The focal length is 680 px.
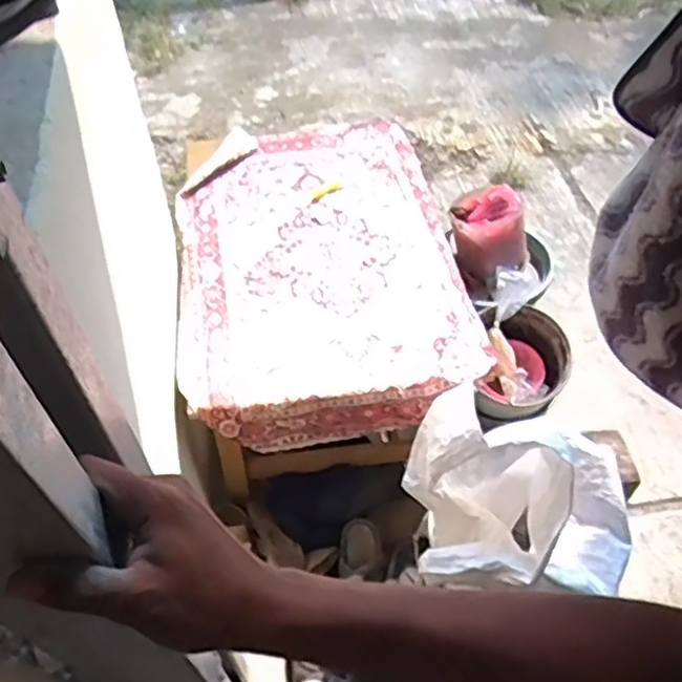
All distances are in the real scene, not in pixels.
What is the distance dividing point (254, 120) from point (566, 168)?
120.1cm

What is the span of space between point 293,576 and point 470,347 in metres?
0.93

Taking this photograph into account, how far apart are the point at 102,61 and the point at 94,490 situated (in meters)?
1.09

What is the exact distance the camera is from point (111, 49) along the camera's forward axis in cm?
119.9

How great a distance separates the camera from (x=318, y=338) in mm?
1308

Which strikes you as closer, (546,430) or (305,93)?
(546,430)

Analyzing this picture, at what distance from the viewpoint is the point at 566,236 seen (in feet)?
7.01

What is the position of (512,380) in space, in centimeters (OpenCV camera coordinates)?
(34.7, 8.0, 137.9)

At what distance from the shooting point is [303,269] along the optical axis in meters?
1.43

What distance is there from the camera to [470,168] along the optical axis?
8.057 feet

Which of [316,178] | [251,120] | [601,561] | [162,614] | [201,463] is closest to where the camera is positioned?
[162,614]

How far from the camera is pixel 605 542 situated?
106.6cm

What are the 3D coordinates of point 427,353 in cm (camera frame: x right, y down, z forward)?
(15.9, 2.2, 125.5)

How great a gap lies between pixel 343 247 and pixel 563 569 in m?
0.78

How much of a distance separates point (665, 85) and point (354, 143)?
1335mm

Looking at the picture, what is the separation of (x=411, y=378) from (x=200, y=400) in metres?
0.38

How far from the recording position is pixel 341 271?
142.5 cm

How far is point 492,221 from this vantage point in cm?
152.4

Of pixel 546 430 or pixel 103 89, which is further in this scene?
pixel 103 89

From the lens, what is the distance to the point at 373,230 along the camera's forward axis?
151.4 centimetres

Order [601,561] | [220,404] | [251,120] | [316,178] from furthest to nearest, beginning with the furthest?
[251,120] > [316,178] > [220,404] > [601,561]

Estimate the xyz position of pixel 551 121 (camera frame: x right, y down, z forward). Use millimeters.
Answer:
(823, -860, 2666)

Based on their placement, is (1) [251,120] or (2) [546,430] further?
(1) [251,120]
